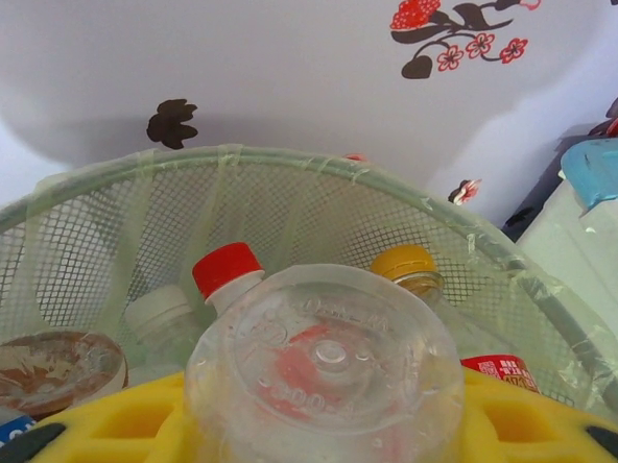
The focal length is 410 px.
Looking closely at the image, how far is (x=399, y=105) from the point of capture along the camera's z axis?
12.48 inches

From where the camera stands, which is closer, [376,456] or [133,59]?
[376,456]

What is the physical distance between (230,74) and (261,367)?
0.225 m

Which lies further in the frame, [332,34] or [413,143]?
[413,143]

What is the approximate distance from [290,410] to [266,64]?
9.22 inches

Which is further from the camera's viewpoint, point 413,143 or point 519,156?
point 519,156

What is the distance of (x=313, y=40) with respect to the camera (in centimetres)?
25.1

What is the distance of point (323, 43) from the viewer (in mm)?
254

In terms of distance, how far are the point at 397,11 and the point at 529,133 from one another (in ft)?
0.725

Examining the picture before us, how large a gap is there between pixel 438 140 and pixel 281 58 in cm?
17.5

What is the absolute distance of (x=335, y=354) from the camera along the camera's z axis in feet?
0.234

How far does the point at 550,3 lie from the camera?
0.277 metres

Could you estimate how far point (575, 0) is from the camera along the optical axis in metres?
0.281

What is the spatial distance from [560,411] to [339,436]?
0.037 m

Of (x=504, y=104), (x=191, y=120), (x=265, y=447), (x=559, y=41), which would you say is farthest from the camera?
(x=504, y=104)

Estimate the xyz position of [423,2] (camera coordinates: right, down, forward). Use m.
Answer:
(0.071, -0.142, 0.251)

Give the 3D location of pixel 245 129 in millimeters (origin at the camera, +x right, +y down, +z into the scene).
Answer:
(-45, -73, 294)

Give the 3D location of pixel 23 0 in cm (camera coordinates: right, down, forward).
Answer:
(-13.4, -10.9, 19.3)

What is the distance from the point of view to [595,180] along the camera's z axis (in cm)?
36.6

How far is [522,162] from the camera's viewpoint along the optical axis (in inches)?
17.12

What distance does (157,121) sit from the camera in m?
0.268

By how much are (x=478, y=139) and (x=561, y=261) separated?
0.168m

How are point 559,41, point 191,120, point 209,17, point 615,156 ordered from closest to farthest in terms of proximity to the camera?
point 209,17 < point 191,120 < point 559,41 < point 615,156
